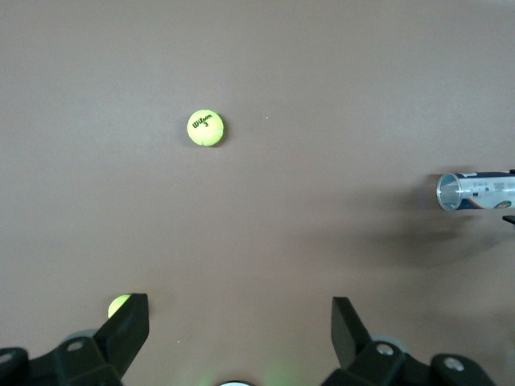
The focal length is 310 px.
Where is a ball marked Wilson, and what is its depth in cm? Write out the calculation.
Location: (205, 128)
Opposite edges: (187, 128), (224, 128)
Size in the image = 224 − 187 = 37 px
Real size ≈ 6.9 cm
Depth = focal length × real size / size in the image = 310 × 6.9 / 37 = 57.8 cm
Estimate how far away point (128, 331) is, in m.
0.129
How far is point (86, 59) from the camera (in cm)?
61.8
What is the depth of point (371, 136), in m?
0.643
